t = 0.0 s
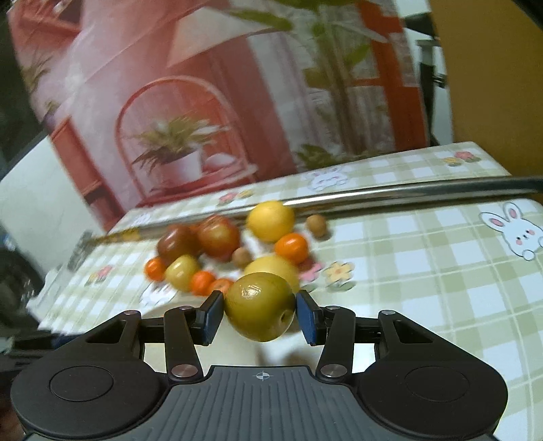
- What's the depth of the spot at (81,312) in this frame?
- 0.363 m
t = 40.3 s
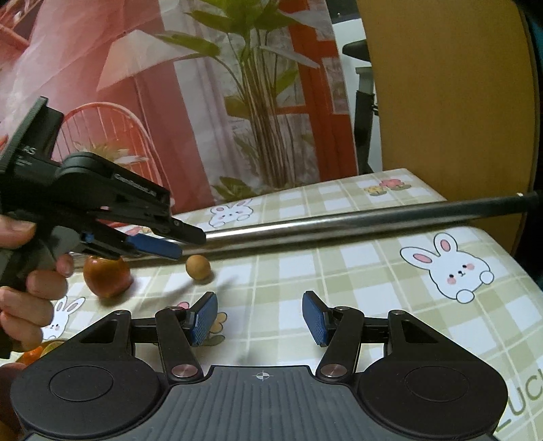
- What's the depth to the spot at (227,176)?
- 0.624 m
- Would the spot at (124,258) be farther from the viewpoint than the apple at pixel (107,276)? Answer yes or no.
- Yes
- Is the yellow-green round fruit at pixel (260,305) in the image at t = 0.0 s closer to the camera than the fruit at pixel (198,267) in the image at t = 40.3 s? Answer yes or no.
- Yes
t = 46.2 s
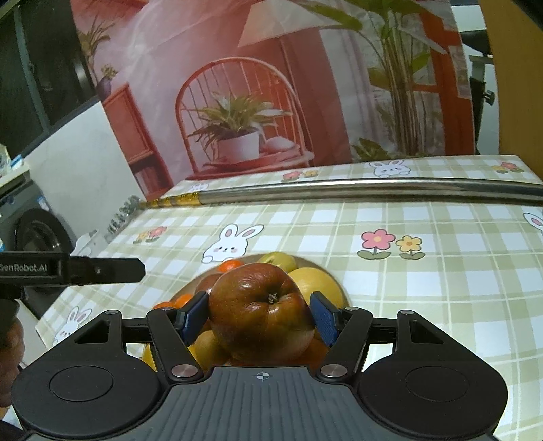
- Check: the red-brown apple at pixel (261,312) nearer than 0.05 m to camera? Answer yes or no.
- No
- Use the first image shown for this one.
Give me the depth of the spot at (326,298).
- 0.232 m
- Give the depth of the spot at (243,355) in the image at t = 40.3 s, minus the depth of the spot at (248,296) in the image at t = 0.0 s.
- 0.048 m
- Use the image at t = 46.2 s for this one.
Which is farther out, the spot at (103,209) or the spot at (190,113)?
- The spot at (103,209)
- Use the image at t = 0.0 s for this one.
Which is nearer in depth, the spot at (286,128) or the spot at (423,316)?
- The spot at (423,316)
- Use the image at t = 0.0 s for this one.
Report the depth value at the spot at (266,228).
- 0.305 m
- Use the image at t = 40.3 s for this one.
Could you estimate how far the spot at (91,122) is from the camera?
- 0.515 m
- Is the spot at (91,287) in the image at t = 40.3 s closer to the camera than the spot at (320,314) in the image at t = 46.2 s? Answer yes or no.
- No
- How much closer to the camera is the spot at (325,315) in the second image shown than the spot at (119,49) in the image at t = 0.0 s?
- 0.385 m
